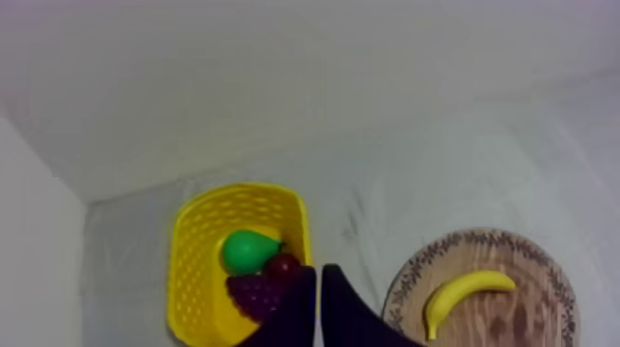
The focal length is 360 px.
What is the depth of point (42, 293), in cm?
42.1
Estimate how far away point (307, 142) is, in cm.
67.2
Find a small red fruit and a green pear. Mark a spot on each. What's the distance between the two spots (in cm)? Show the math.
Small red fruit: pixel (284, 267), depth: about 49.2 cm
Green pear: pixel (246, 250), depth: about 50.3 cm
Offset across the image: about 5.9 cm
Depth offset = 50.3 - 49.2 = 1.1 cm
Total distance = sqrt(offset across the image^2 + depth offset^2) = sqrt(5.9^2 + 1.1^2) = 6.0 cm
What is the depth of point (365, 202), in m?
0.594
